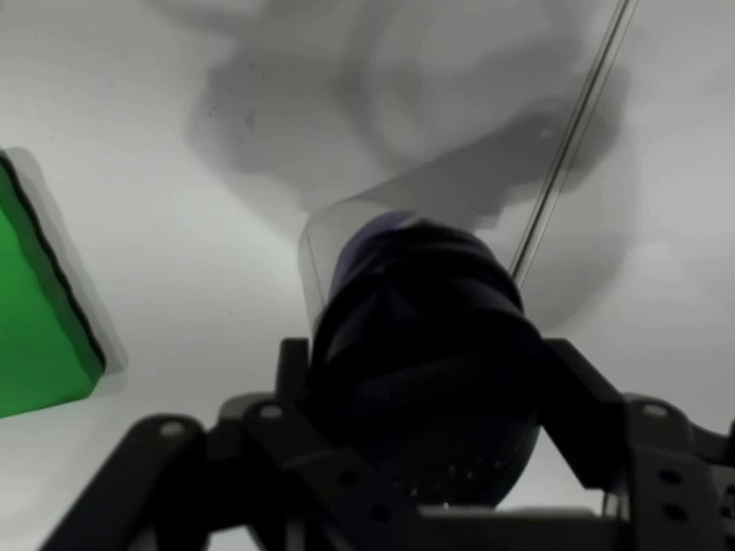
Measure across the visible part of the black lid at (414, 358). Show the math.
Actual size: about 6.0 cm
Edges: (316, 325), (538, 400)
Size in pixels = sqrt((538 - 316)^2 + (400 - 325)^2) = 234 px
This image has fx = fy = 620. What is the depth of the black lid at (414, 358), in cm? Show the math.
Depth = focal length * actual size / size in pixels = 620 * 6.0 / 234 = 15.9 cm
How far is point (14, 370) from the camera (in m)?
0.25
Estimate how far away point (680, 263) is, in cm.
25.6
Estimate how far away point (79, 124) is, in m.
0.23
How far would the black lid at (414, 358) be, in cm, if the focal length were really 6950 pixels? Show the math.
Depth = focal length * actual size / size in pixels = 6950 * 6.0 / 234 = 178.2 cm
